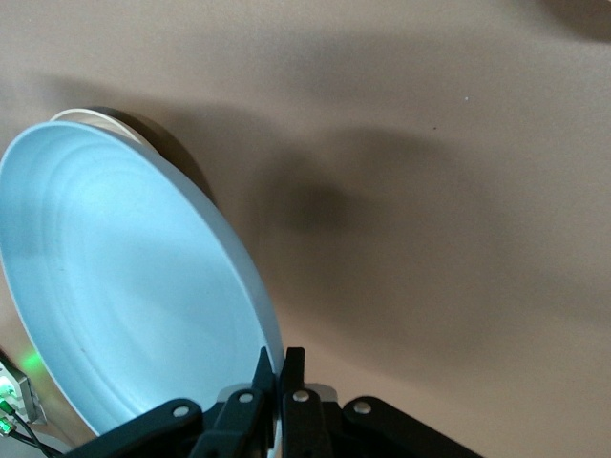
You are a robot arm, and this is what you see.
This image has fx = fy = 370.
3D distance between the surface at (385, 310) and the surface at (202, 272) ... 17.4cm
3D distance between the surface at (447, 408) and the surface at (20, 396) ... 81.7cm
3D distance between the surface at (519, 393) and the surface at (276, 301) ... 20.7cm
